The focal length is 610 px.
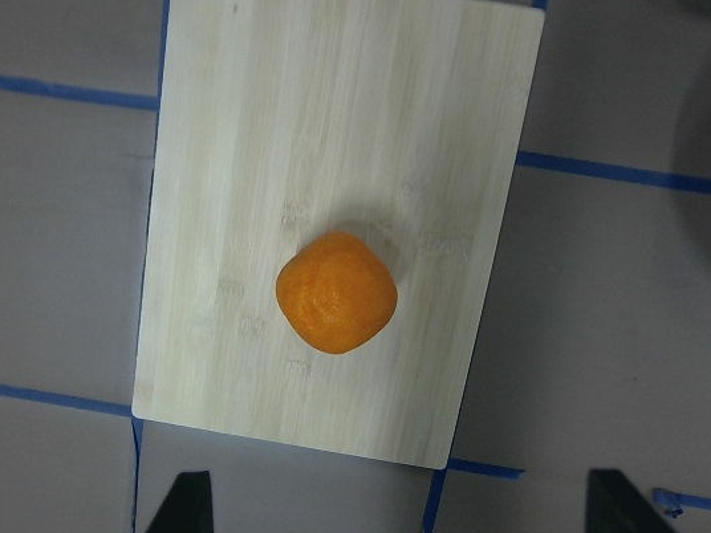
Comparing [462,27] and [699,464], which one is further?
[699,464]

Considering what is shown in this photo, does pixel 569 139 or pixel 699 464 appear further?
pixel 699 464

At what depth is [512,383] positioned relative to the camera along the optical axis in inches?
18.01

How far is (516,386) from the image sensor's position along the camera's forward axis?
0.46 metres

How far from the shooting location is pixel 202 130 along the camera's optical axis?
39.8 cm

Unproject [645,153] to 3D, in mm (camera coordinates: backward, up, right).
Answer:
(-414, 76, 195)

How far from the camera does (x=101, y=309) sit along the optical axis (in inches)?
17.56

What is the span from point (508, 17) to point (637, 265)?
0.19 metres

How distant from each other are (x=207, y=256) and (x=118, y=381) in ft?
0.42

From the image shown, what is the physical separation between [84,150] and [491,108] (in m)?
0.28

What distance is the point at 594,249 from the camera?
1.414 feet

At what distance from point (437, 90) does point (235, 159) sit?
13.8 centimetres

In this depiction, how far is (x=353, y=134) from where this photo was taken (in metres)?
0.40

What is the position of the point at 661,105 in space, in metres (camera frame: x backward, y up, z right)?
(-0.406, 0.106, 0.202)

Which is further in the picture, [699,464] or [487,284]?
[699,464]

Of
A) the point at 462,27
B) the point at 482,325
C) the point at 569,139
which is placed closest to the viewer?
the point at 462,27

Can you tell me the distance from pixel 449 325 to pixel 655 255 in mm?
152

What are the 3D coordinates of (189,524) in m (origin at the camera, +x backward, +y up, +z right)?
(-0.127, -0.053, -0.034)

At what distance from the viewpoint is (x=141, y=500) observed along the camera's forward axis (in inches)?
19.18

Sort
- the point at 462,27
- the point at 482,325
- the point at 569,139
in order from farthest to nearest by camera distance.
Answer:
1. the point at 482,325
2. the point at 569,139
3. the point at 462,27

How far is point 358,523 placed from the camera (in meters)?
0.49

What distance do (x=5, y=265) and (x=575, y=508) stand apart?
0.47m

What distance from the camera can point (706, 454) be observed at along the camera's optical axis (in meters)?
0.47
